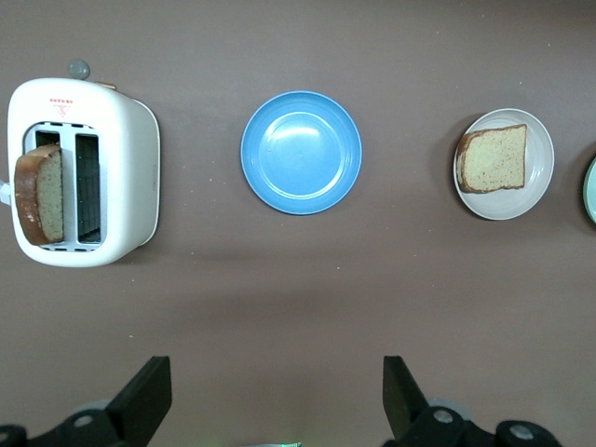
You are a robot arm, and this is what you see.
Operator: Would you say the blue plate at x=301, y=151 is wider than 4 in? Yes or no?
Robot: yes
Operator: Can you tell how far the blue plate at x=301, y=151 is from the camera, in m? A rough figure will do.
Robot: roughly 0.60 m
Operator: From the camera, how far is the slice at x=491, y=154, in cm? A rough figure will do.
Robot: roughly 62 cm
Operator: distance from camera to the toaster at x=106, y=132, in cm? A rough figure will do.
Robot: roughly 42 cm
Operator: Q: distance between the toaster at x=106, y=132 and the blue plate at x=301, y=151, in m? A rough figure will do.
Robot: roughly 0.29 m
